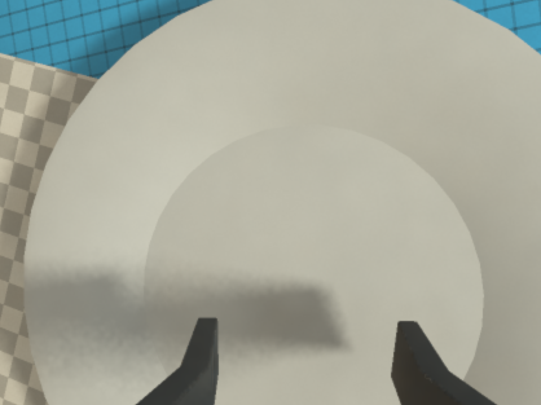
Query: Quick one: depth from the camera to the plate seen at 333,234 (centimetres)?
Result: ~18.4 centimetres
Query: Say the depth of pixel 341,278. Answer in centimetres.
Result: ~18.3 centimetres
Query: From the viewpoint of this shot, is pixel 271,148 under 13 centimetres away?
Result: No
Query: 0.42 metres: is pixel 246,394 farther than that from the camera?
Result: No
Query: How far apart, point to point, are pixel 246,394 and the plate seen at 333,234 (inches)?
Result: ~2.6 inches
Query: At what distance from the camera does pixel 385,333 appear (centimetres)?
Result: ~18.0 centimetres
